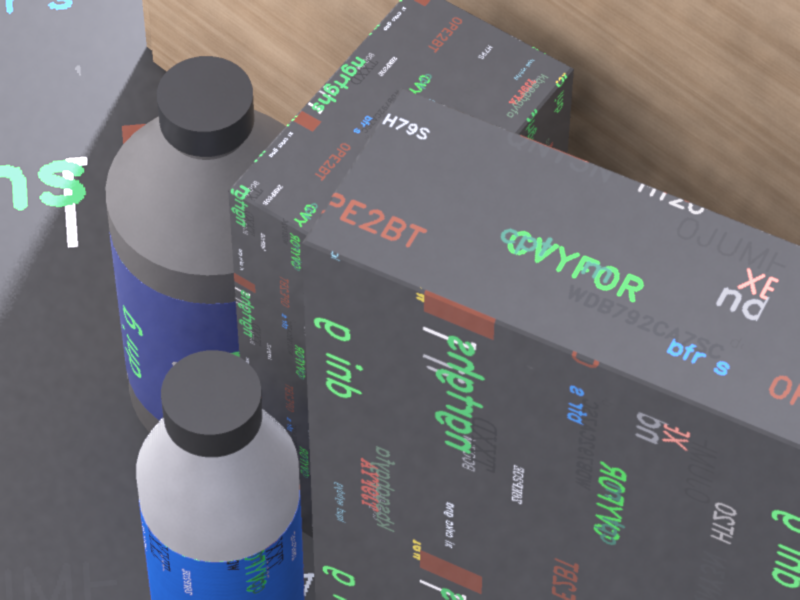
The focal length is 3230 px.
Prompt: Now determine: the bottle at (219,489) or the surface at (567,404), which is farther from the camera? Answer in a sentence.
Response: The farther one is the bottle at (219,489).

Prompt: Please estimate how far the bottle at (219,489) lies from the surface at (52,550). Roughly is fine. Tell me briefly.
Response: Roughly 14 cm in a straight line.

Prompt: Can you tell how far the surface at (36,557) is from the camera? Roughly is fine. Tell me briefly.
Response: Depth: 110 cm.

Prompt: What's the as-the-crow-flies distance from the surface at (279,279) to the surface at (318,534)? Roughly is fine. Tell me briefly.
Response: Around 9 cm.

Prompt: Distance to the surface at (52,550) exceeds distance to the surface at (312,433) by how much? Roughly is fine. Answer in a sentence.
Response: Depth difference is 21 cm.

Prompt: Depth of the surface at (279,279) from the viewer? Roughly is fine. Tell me briefly.
Response: Roughly 98 cm.

